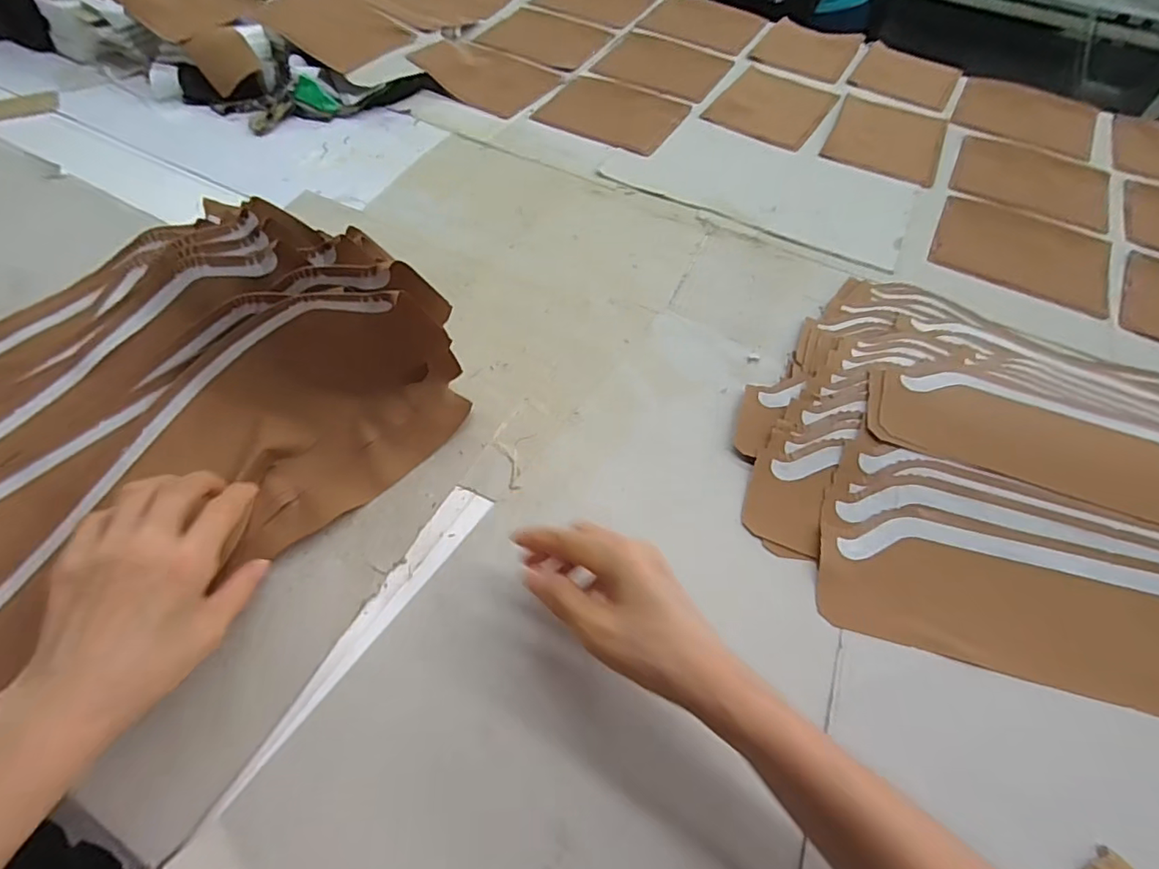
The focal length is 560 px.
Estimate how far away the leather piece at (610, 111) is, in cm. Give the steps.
Edges: (531, 117), (689, 106)
True span ≈ 21.7 cm
Span in pixels = sqrt((689 - 531)^2 + (117 - 106)^2) = 158 px
Depth = focal length * true span / span in pixels = 560 * 21.7 / 158 = 76.9 cm
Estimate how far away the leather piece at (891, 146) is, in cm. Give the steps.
Edges: (833, 125), (940, 156)
True span ≈ 15.0 cm
Span in pixels = sqrt((940 - 833)^2 + (156 - 125)^2) = 111 px
Depth = focal length * true span / span in pixels = 560 * 15.0 / 111 = 75.7 cm
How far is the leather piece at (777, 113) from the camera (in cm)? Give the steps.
Edges: (702, 117), (838, 97)
True span ≈ 19.4 cm
Span in pixels = sqrt((838 - 702)^2 + (117 - 97)^2) = 137 px
Depth = focal length * true span / span in pixels = 560 * 19.4 / 137 = 79.3 cm
